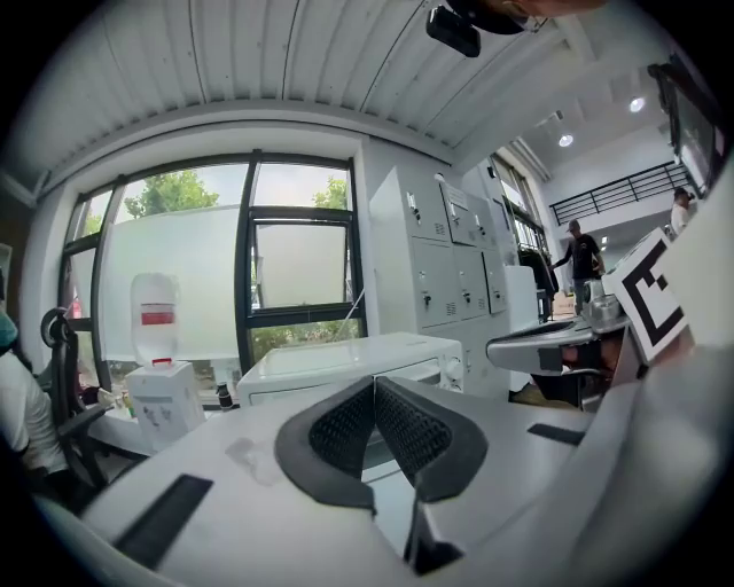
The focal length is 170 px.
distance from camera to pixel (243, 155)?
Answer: 43.7 inches.
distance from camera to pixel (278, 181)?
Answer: 50.2 inches.
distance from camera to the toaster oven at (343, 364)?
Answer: 10.9 inches.
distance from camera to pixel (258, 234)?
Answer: 48.4 inches.
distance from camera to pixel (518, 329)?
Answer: 42.2 inches.
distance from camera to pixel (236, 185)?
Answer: 43.8 inches.
